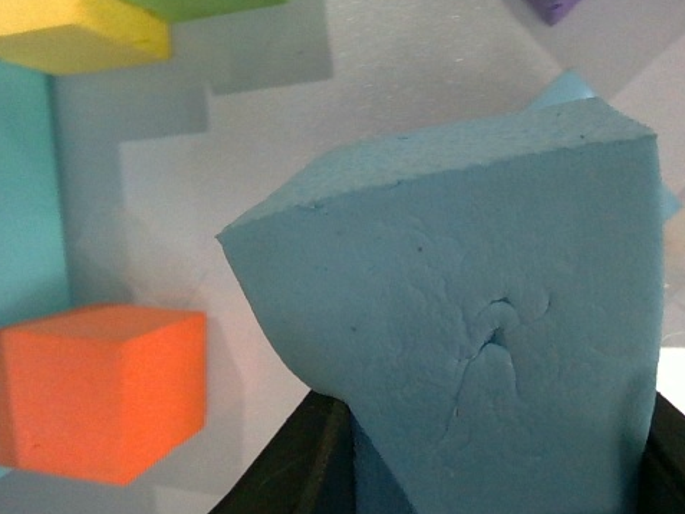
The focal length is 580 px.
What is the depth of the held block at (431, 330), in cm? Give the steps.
Actual span ~ 5.7 cm
Endpoints: (263, 330), (659, 330)
Span in pixels = 659 - 263 = 396 px
Distance from the camera = focal length * actual span / span in pixels = 580 * 5.7 / 396 = 8.3 cm
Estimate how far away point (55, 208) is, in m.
0.277
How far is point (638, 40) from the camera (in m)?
0.238
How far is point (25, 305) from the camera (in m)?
0.255
